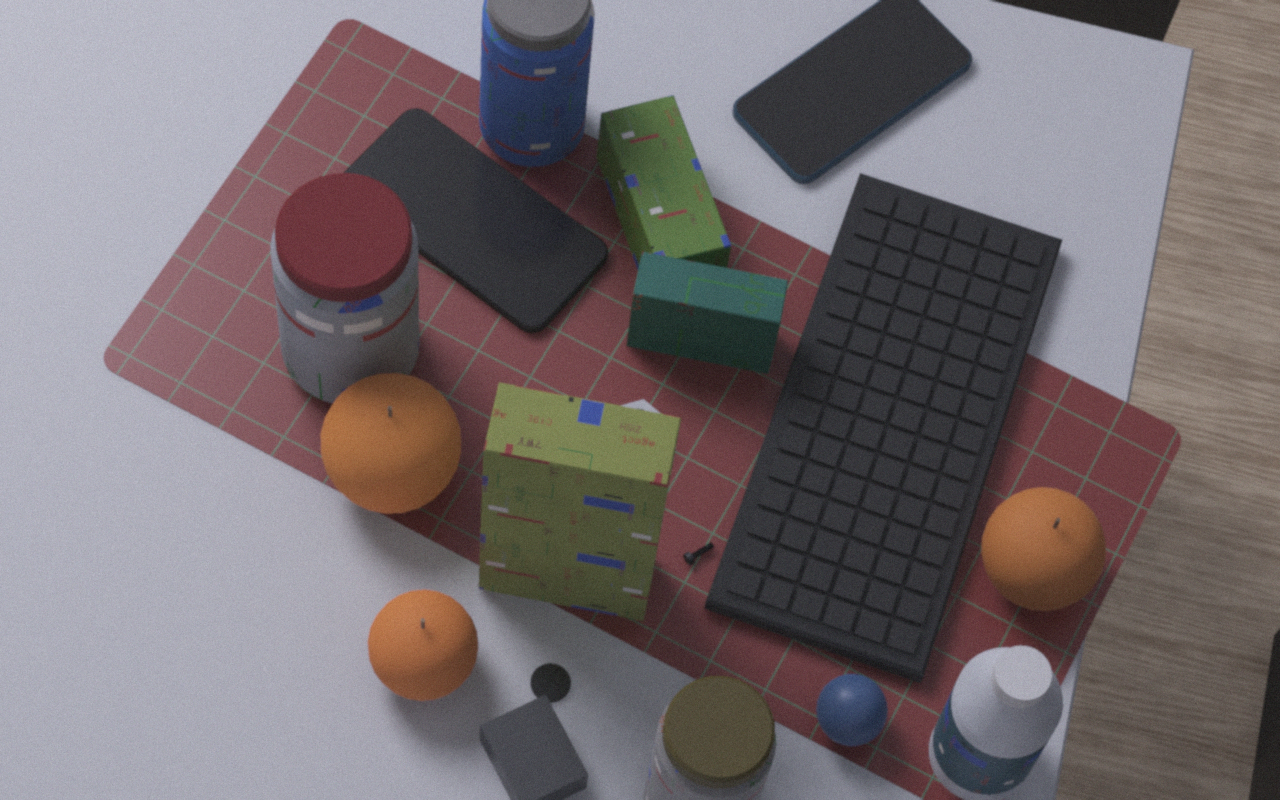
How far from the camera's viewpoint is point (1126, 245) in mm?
1749

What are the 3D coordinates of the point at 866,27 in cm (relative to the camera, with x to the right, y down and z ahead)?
(14.3, -23.5, 179.6)

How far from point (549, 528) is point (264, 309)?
10.63 inches

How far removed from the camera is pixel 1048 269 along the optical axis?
1721 mm

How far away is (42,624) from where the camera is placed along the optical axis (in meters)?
1.598

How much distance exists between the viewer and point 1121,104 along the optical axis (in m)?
1.793

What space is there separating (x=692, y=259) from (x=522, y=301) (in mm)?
107

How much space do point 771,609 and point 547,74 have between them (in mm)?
334

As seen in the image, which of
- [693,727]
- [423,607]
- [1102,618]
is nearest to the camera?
[693,727]

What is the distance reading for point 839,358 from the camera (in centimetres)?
168.6

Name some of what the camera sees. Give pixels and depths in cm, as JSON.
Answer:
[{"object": "coin", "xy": [550, 682], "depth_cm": 160.0}]

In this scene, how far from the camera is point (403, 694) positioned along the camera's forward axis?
1.565 meters

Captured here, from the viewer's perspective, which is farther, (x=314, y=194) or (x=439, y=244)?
(x=439, y=244)

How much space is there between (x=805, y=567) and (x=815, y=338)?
0.147 meters

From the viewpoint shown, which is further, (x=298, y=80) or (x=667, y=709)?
(x=298, y=80)

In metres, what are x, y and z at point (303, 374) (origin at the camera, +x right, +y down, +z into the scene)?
(-0.194, -0.015, 1.644)

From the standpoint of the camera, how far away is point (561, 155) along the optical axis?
1.737 metres

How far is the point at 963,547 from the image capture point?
1.640 meters
